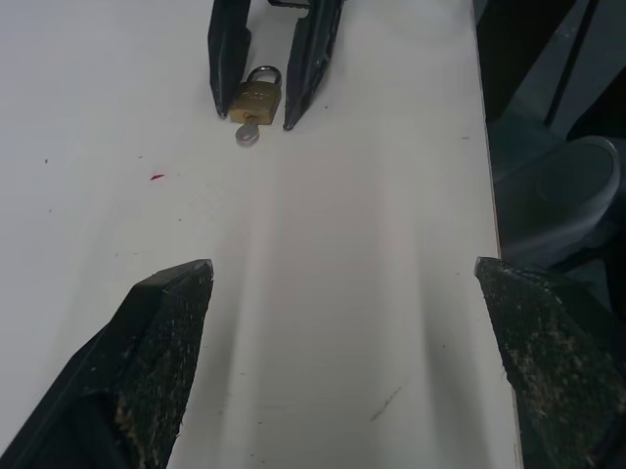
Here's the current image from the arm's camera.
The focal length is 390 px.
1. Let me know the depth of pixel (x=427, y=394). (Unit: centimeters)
~13.5 centimeters
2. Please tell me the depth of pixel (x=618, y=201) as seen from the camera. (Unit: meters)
~0.297 meters
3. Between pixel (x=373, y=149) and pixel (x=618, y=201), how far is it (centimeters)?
~23.5 centimeters
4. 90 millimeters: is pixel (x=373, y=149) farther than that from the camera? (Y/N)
Y
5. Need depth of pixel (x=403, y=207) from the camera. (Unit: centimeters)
~17.3 centimeters
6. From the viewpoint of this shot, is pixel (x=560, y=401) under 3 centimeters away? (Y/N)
N
